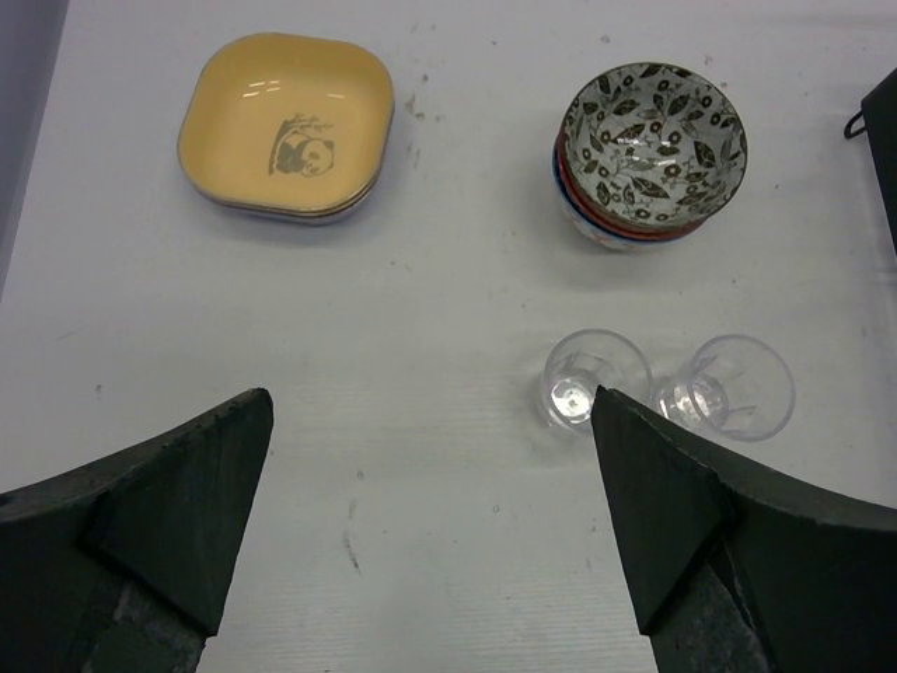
Input: Would you mind estimating how wide the yellow plate at pixel (285, 129) is (cm)?
Output: 14.4 cm
Input: how far the yellow plate at pixel (285, 129) from the patterned bowl at pixel (655, 140)
I need it in cm.
Output: 27.7 cm
